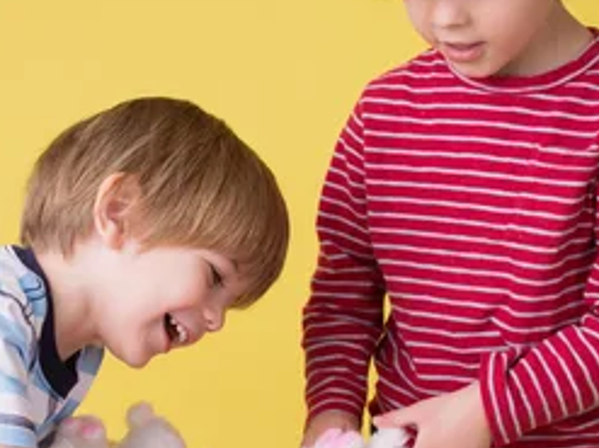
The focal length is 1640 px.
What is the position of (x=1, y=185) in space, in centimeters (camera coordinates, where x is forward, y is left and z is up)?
(250, 46, 6)

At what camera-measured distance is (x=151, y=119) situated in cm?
122

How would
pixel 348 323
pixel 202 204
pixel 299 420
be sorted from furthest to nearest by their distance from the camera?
pixel 299 420, pixel 348 323, pixel 202 204

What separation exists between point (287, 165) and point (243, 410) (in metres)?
0.38

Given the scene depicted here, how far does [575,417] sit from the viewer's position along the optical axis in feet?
4.45

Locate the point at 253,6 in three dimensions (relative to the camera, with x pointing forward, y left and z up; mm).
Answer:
(2373, 66, 311)

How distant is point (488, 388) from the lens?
4.03 feet

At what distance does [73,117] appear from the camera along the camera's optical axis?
247 centimetres

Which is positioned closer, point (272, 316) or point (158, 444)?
point (158, 444)

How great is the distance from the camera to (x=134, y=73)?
2442mm

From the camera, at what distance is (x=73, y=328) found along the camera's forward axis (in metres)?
1.20

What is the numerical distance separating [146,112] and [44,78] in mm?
1270

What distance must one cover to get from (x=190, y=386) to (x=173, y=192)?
4.40ft

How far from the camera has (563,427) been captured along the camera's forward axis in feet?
4.44

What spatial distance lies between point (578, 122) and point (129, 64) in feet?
4.14

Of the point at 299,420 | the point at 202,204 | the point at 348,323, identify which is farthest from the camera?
the point at 299,420

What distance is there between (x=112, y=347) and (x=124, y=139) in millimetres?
154

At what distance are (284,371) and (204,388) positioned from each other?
0.13m

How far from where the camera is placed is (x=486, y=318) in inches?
53.1

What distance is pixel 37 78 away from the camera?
2463 millimetres

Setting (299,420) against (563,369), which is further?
(299,420)

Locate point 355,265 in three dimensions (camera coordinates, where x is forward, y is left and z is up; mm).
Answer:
(1449, -49, -36)
